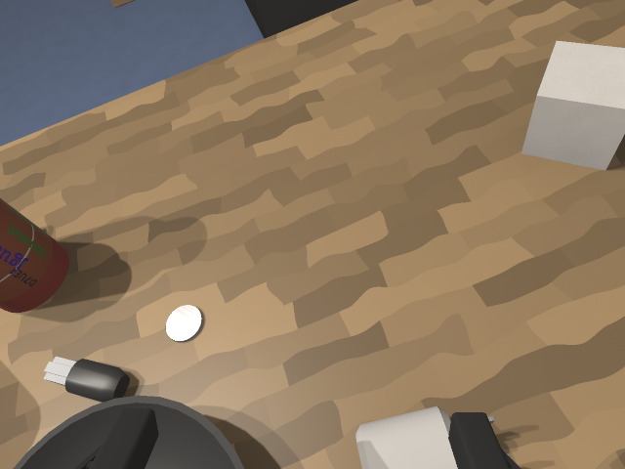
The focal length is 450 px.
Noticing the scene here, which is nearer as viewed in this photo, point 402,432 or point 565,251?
point 402,432

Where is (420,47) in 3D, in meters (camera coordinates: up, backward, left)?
(0.129, -0.312, -0.074)

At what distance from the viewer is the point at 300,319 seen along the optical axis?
22.3 centimetres

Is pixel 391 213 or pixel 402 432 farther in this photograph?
pixel 391 213

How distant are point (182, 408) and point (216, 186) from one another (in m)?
0.140

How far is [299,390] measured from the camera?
20.5 centimetres

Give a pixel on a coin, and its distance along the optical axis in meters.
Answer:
(184, 323), 0.233 meters

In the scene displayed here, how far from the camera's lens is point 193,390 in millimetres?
216

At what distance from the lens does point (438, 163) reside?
25.6 centimetres

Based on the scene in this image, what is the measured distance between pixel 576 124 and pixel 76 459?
27.6 centimetres

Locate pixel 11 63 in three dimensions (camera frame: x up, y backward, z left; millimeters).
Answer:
(645, -1709, 1140)

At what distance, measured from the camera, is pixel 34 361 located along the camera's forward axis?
0.243 meters

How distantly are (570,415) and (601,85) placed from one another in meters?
0.148

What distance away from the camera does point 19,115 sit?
1.515 m

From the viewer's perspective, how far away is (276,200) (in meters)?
0.266

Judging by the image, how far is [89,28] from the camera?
68.03 inches

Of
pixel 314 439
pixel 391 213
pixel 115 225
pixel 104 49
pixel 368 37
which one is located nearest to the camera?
pixel 314 439

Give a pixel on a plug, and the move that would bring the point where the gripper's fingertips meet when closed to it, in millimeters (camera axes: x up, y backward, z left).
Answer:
[407,442], offset (-22, -38, -37)

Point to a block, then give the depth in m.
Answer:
[579, 106], 0.209 m

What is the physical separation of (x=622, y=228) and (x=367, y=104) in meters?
0.159
